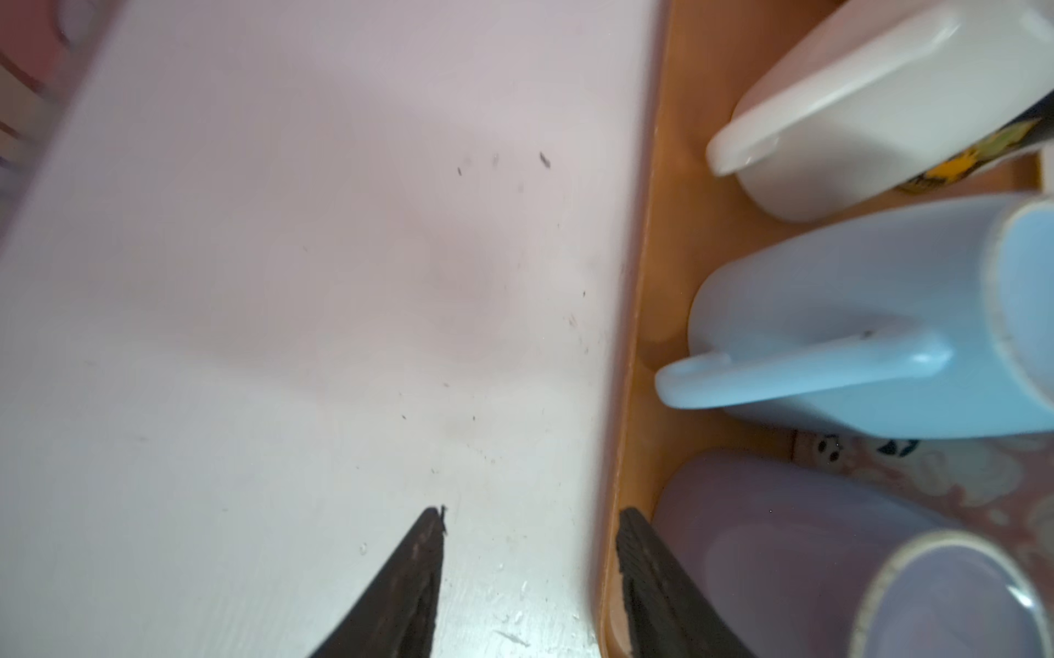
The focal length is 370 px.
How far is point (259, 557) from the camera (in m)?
0.15
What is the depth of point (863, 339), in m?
0.11
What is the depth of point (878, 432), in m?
0.13
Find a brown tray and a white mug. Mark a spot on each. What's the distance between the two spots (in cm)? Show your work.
Brown tray: pixel (726, 39), depth ≈ 22.3 cm
White mug: pixel (880, 327), depth ≈ 10.8 cm
Difference in the image plane ≈ 16.3 cm
Depth difference = 22.3 - 10.8 = 11.5 cm
Total distance = √(difference in the image plane² + depth difference²) = √(16.3² + 11.5²) = 19.9 cm
